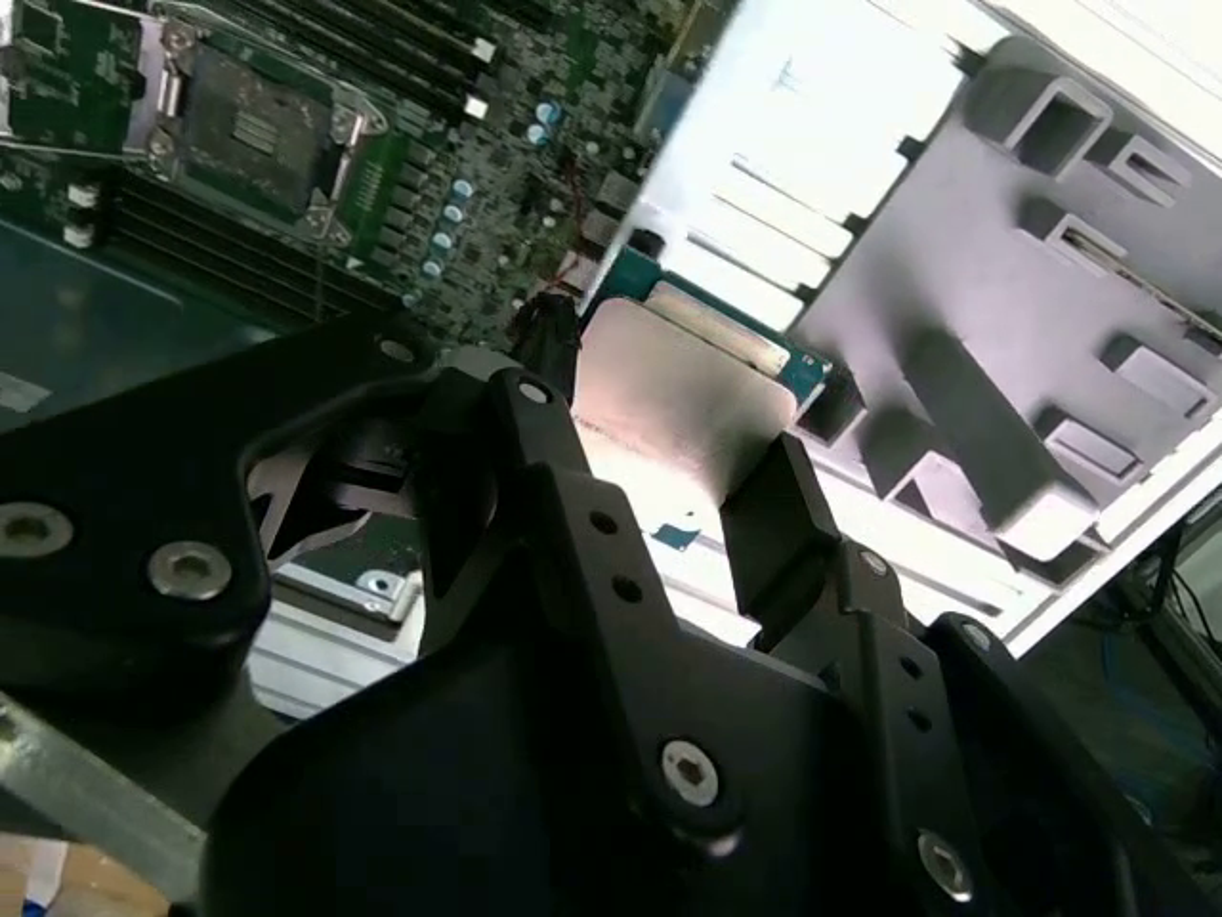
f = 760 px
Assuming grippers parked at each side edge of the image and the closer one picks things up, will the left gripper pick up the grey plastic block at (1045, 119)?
No.

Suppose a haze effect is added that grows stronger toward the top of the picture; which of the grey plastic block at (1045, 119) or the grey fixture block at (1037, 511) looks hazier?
The grey plastic block.

